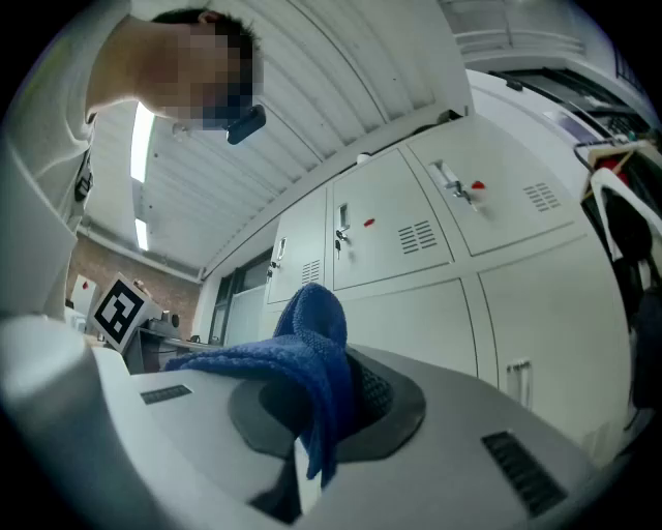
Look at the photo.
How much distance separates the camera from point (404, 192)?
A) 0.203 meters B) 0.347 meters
B) 0.347 meters

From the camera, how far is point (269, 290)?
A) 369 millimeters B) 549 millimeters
B) 549 millimeters

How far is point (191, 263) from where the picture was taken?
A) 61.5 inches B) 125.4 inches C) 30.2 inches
B) 125.4 inches

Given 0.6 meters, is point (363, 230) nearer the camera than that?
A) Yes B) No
A) Yes

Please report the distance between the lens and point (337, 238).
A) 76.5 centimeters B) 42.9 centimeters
B) 42.9 centimeters

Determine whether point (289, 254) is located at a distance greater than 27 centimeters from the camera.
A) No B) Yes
B) Yes

